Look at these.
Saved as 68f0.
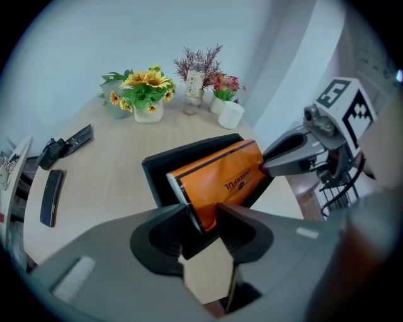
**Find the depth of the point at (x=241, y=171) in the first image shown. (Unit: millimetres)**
126

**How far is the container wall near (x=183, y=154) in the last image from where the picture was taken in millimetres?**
148

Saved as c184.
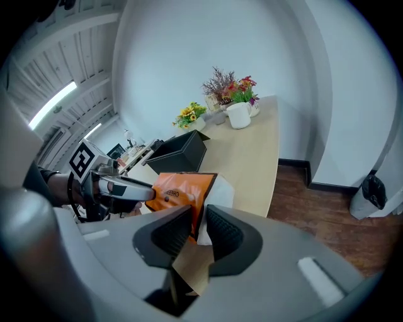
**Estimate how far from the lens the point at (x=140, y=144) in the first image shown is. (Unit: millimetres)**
246

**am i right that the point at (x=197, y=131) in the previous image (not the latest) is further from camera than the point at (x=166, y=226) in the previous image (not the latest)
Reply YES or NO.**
YES

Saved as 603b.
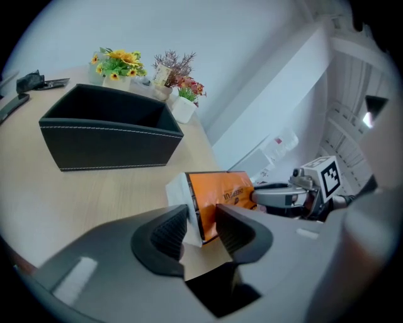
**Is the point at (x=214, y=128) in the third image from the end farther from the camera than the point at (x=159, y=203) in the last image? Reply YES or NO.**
YES

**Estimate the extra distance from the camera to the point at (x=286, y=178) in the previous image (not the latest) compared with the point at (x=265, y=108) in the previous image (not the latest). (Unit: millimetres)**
350

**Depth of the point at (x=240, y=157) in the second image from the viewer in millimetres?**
261

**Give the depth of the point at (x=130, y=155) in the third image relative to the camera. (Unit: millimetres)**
133

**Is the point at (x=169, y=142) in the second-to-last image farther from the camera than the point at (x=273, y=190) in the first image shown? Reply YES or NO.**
YES

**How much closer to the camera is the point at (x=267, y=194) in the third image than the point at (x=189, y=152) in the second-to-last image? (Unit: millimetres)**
133

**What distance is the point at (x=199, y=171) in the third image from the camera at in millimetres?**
274

